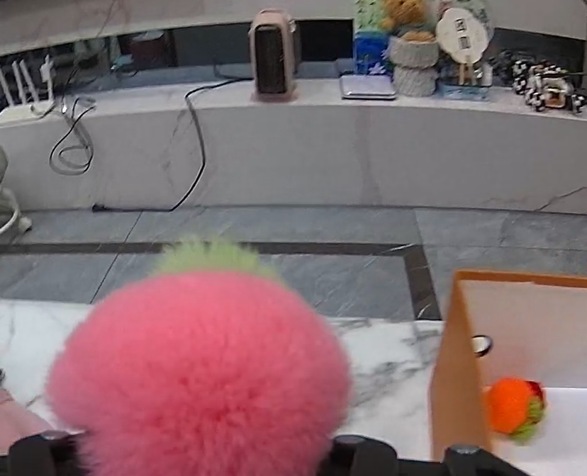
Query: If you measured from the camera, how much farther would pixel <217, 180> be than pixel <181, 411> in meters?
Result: by 1.43 meters
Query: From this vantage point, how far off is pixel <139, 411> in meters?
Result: It's 0.08 meters away.
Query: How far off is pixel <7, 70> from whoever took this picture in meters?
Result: Roughly 1.54 meters.
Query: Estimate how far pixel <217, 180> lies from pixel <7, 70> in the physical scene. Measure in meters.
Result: Somewhere around 0.83 meters.
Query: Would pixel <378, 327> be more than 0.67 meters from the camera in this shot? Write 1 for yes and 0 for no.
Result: 0
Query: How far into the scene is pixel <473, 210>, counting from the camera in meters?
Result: I'd say 1.51 meters.
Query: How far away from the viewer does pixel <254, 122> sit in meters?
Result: Close to 1.41 meters.
